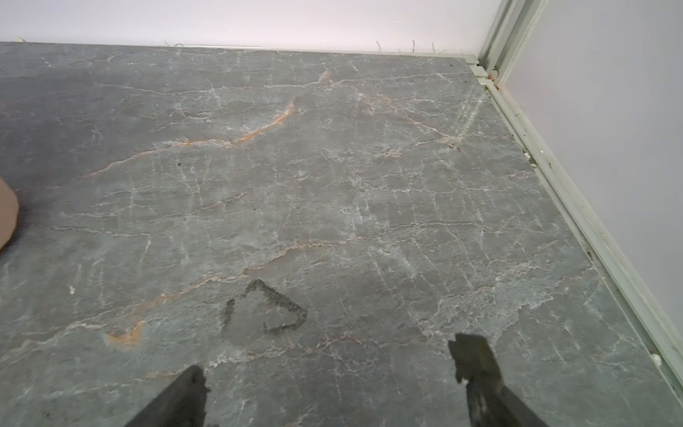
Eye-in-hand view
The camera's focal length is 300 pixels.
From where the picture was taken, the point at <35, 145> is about 0.235m away.
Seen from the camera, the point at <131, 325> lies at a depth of 0.166m.
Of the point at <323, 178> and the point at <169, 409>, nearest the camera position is the point at <169, 409>.
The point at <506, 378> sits 0.169m from the camera.
